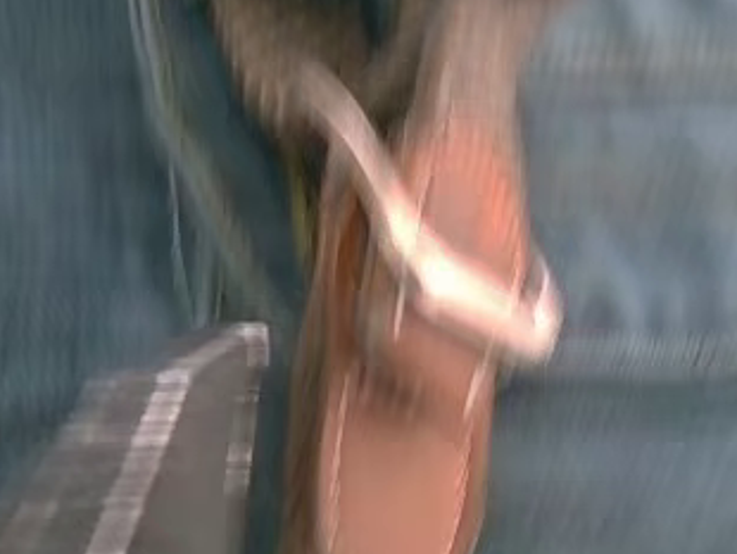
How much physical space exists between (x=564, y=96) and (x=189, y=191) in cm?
8.8

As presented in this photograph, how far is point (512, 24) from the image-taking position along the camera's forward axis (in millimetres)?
155

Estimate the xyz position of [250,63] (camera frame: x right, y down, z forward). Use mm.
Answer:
(-18, -32, 143)

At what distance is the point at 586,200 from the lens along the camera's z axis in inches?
6.96

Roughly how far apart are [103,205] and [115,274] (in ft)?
0.03

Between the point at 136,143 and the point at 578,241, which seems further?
the point at 578,241

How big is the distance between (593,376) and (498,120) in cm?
4.8

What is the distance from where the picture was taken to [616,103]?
0.630 ft

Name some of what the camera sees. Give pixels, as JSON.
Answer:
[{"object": "buckle", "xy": [443, 288]}]

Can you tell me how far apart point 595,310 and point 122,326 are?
8.3 centimetres

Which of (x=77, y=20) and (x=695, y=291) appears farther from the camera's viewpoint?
(x=695, y=291)

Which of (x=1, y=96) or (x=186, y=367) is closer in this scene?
(x=186, y=367)

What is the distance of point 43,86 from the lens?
0.13 metres

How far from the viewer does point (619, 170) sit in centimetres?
18.4

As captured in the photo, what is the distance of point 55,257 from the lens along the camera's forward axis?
0.407ft

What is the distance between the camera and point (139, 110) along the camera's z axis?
5.38 inches

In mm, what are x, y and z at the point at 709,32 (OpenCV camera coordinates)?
(81, -58, 215)

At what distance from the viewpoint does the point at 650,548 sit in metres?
0.15
